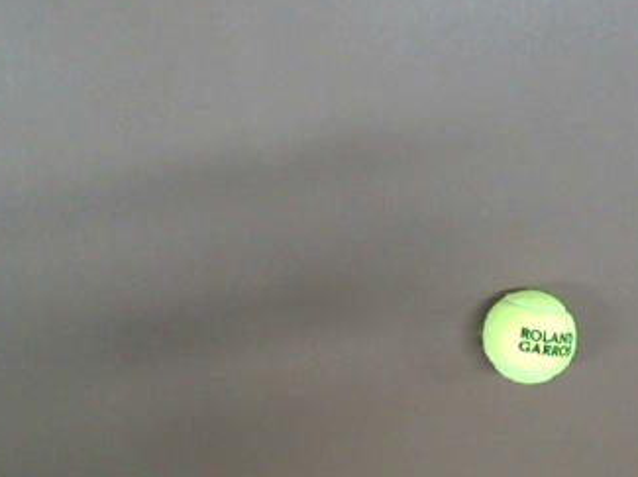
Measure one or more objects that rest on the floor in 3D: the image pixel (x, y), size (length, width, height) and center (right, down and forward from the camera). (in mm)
- yellow tennis ball: [529, 338], [63, 59, 62], [153, 69, 550] mm

